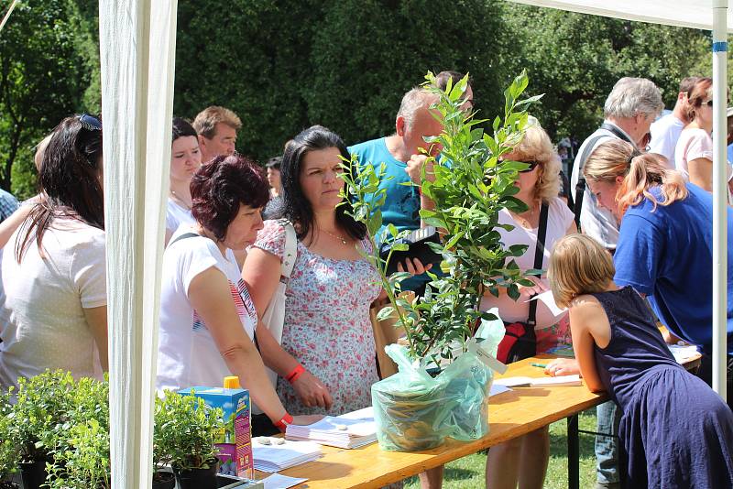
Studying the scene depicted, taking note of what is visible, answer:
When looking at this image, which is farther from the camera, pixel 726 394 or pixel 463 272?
pixel 726 394

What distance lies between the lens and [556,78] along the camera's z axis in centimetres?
1833

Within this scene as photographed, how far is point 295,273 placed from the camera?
311 centimetres

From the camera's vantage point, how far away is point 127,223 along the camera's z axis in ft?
5.10

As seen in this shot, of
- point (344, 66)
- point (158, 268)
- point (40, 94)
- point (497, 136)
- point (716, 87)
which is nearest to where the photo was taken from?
point (158, 268)

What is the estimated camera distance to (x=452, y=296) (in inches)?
94.0

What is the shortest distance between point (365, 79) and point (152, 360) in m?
12.6

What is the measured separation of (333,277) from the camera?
3.10 metres

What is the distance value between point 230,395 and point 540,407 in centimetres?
124

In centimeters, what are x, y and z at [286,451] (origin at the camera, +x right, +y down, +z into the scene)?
(-23, 58, 238)

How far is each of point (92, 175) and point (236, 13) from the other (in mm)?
12488

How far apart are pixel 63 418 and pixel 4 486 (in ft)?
0.61

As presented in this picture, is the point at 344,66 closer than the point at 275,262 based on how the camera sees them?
No

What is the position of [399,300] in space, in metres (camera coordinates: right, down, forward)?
(0.09, 0.16, 2.44)

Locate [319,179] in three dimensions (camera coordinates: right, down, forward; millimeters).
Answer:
(-177, -246, 3182)

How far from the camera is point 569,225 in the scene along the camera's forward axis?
13.1 feet

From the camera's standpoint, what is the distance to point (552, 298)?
3.55 meters

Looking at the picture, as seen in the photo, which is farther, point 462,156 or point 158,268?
point 462,156

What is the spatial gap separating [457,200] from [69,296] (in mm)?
1211

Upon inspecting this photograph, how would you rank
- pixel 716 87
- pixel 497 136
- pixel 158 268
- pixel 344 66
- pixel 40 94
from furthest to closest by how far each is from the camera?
pixel 40 94 → pixel 344 66 → pixel 716 87 → pixel 497 136 → pixel 158 268

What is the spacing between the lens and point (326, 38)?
46.2ft

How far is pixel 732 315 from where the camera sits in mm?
3471

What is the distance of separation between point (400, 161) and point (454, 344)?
1.70 metres
